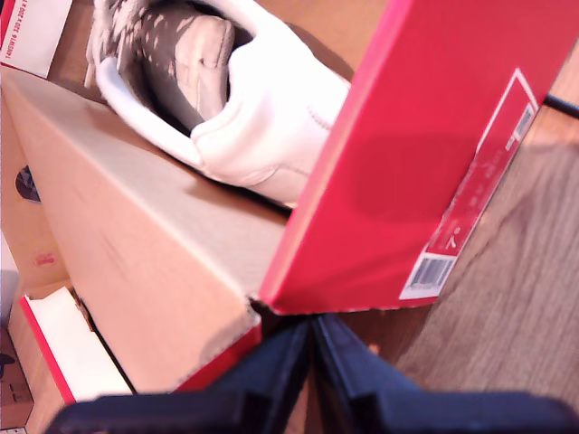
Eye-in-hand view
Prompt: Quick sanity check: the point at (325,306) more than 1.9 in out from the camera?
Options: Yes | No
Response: Yes

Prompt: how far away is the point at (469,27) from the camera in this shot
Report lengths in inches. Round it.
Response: 4 in

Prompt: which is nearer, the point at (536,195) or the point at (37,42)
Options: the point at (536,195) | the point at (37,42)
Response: the point at (536,195)

